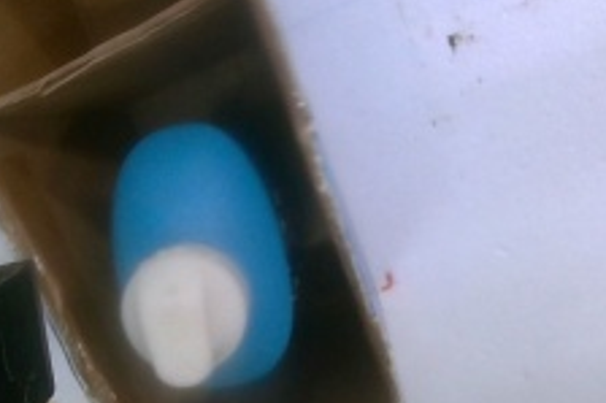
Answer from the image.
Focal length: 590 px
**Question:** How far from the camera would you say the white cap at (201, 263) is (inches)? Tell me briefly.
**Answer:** In this image, the depth of the white cap at (201, 263) is roughly 5.9 inches.

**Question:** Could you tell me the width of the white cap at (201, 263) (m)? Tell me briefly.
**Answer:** The width across the white cap at (201, 263) works out to 0.033 metres.

